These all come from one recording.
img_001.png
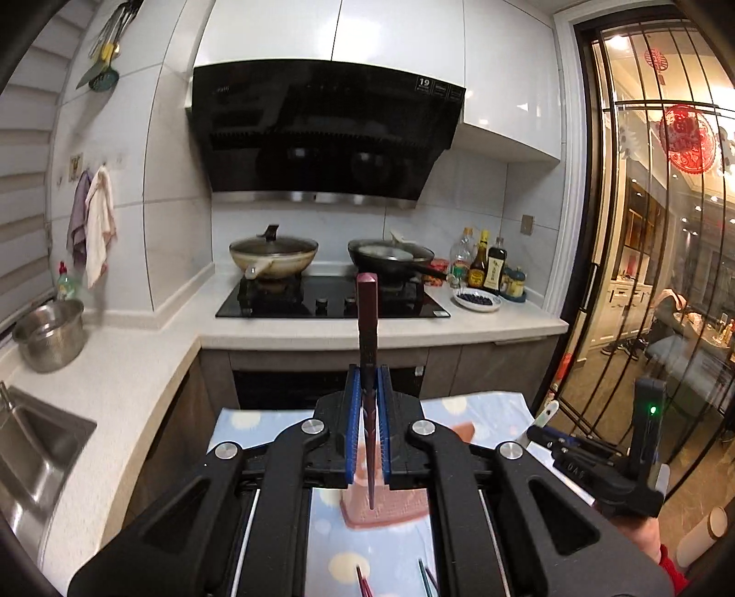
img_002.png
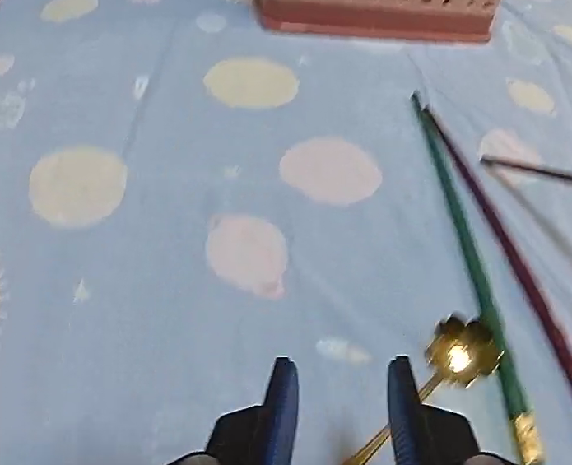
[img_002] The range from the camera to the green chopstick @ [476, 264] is 0.216 m.
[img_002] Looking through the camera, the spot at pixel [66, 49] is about 0.300 m away.
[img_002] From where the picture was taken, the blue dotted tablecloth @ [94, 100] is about 0.268 m away.
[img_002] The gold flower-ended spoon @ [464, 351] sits 0.182 m from the camera.
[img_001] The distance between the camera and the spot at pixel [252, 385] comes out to 0.771 m.
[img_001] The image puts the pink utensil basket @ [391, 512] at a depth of 0.307 m.
